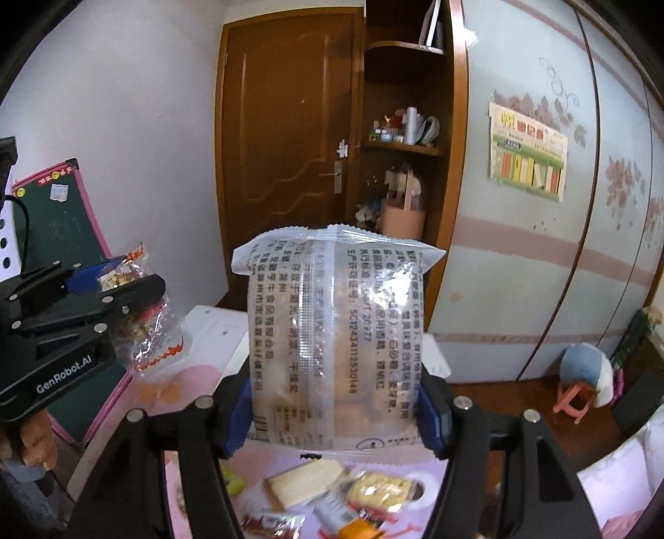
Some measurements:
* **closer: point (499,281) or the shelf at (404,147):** the shelf at (404,147)
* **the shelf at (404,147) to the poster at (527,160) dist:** 49 cm
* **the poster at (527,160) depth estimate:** 65 cm
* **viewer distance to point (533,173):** 67 cm
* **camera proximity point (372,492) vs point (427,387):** point (427,387)
